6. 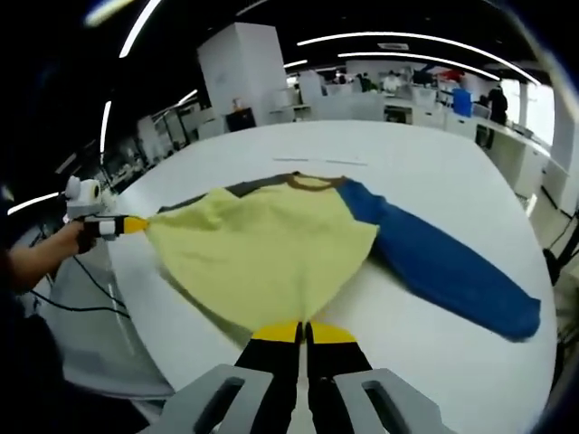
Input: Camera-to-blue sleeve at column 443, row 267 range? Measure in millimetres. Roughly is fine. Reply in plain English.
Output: Roughly 194 millimeters.
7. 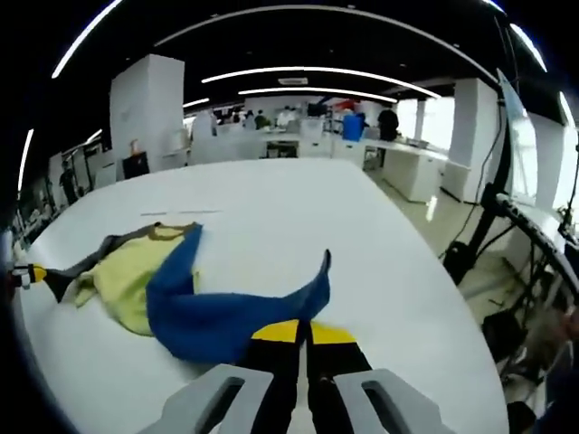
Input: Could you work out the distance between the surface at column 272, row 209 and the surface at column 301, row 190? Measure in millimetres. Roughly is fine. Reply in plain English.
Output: Around 136 millimeters.
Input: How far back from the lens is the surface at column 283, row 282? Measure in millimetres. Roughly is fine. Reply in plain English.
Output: About 251 millimeters from the camera.
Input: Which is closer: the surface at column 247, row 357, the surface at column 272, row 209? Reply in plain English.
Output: Going with the surface at column 247, row 357.
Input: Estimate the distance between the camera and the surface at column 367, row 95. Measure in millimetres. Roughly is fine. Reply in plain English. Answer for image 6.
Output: 863 millimeters.
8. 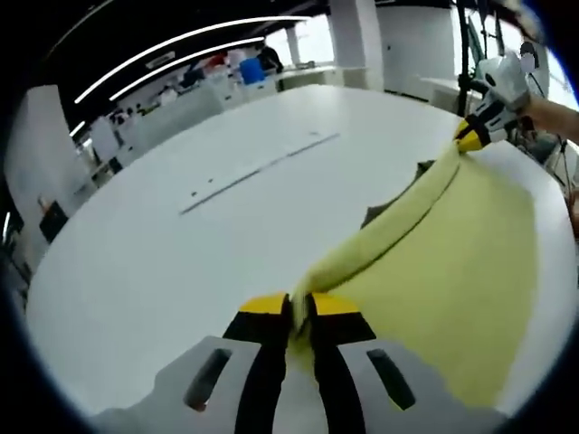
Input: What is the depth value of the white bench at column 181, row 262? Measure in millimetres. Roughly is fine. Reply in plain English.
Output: Looks like 175 millimeters.
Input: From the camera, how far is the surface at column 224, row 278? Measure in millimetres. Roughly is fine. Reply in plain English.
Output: It's about 158 millimeters away.
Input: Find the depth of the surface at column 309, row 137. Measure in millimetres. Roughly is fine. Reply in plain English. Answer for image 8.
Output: About 324 millimeters.
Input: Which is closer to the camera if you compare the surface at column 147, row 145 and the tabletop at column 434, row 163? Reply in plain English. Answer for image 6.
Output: The tabletop at column 434, row 163.
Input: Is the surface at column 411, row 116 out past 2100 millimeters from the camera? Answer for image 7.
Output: yes
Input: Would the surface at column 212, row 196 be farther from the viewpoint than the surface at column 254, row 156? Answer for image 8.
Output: no
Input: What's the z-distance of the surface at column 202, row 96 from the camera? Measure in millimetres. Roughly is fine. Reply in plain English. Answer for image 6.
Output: Close to 2838 millimeters.
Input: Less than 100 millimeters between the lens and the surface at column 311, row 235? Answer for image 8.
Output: no
